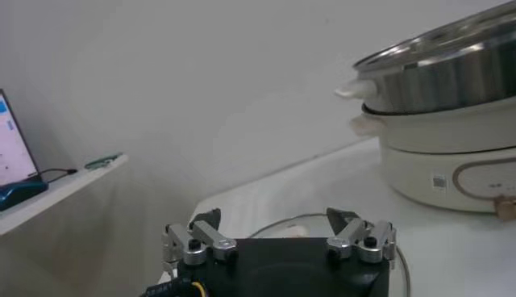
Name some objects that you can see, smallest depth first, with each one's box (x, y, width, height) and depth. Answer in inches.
- stainless steel steamer pot: [337, 2, 179, 113]; 10.5 in
- white electric cooker: [336, 2, 180, 217]; 11.9 in
- laptop: [0, 89, 46, 122]; 26.3 in

